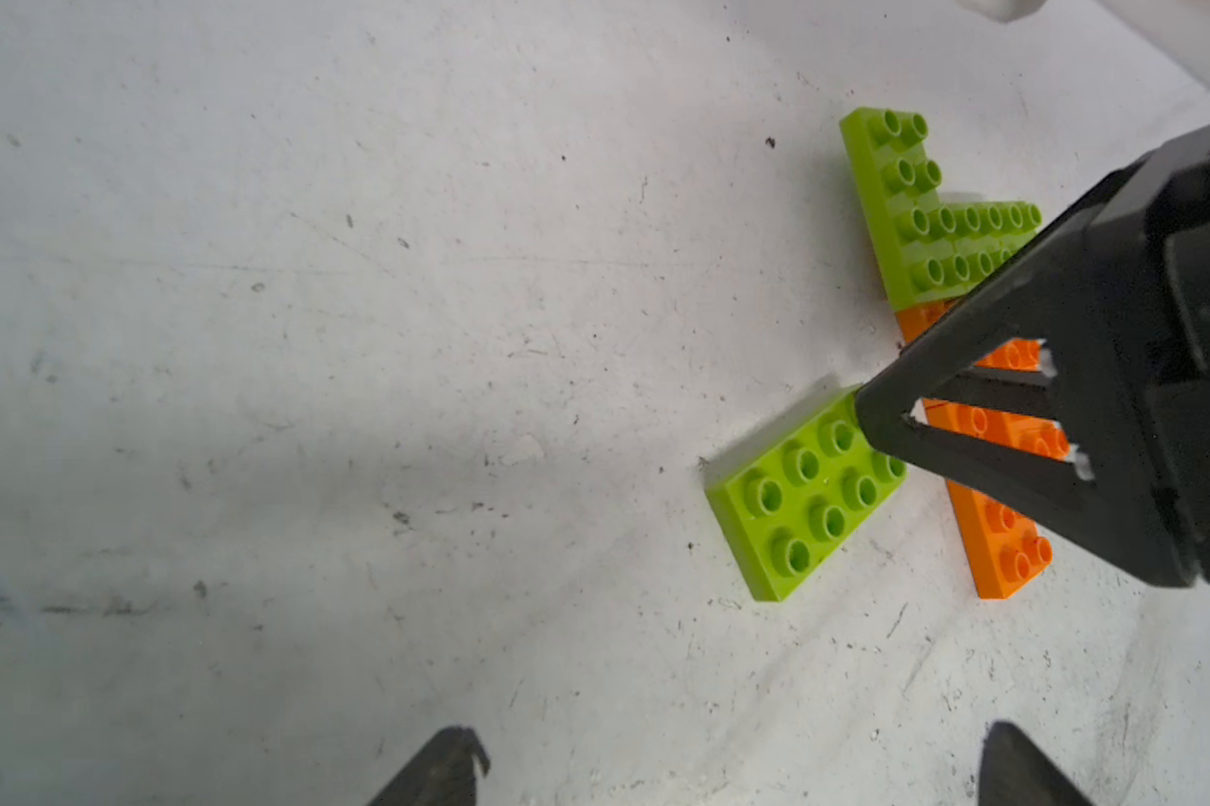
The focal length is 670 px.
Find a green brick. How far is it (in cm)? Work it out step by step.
Position in the image: (790, 507)
Opposite edges: (771, 449), (840, 544)
Span in pixels = √((840 − 771)² + (544 − 449)²) = 117 px
Physical span ≈ 3.0 cm
Depth = focal length × physical span / span in pixels = 670 × 3.0 / 117 = 17.2 cm
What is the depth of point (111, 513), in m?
0.103
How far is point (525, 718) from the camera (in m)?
0.133
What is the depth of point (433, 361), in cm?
13.7
